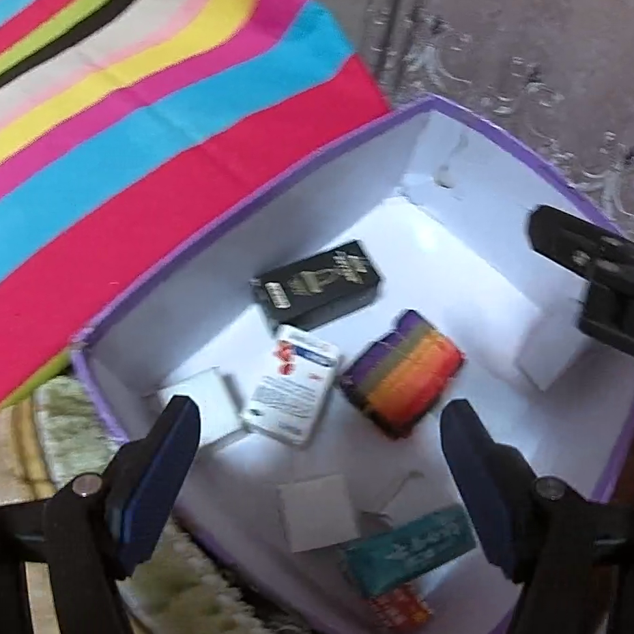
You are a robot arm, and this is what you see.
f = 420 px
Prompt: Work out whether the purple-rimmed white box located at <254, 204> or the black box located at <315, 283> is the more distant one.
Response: Probably the black box.

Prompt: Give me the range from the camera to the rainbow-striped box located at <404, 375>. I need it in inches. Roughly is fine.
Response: The depth is 11in.

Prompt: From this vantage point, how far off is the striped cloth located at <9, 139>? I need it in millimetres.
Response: 244mm, roughly.

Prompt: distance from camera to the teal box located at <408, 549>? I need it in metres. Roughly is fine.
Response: 0.19m, roughly.

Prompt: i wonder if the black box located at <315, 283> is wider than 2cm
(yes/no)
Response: yes

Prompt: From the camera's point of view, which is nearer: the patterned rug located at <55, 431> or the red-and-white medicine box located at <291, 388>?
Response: the patterned rug

